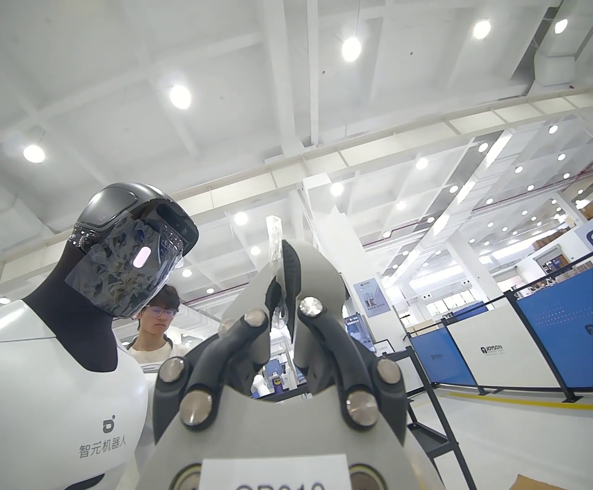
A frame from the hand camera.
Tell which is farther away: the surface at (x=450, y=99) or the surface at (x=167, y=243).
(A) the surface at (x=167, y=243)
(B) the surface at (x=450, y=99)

(B)

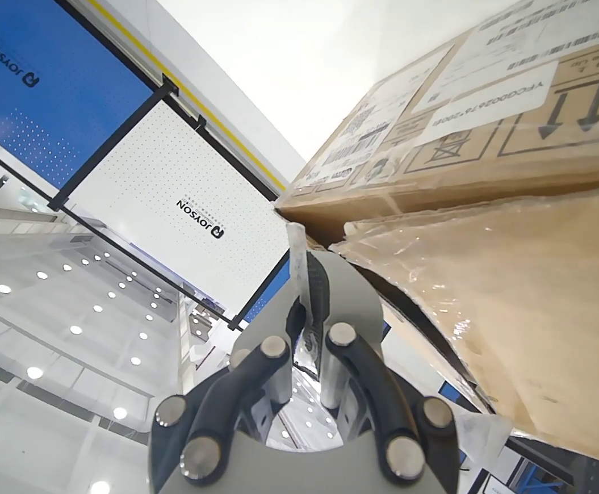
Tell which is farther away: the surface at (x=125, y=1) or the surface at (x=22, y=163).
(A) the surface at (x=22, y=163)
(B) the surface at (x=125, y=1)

(A)

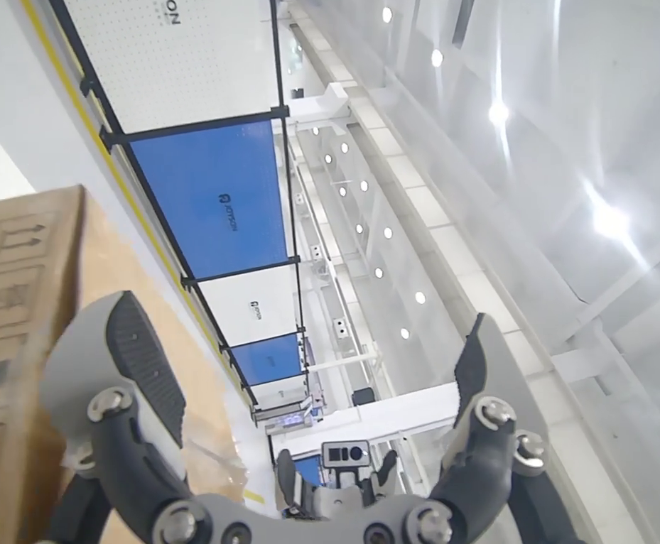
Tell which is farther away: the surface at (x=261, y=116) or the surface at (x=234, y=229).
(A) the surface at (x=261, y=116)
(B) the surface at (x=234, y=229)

(B)

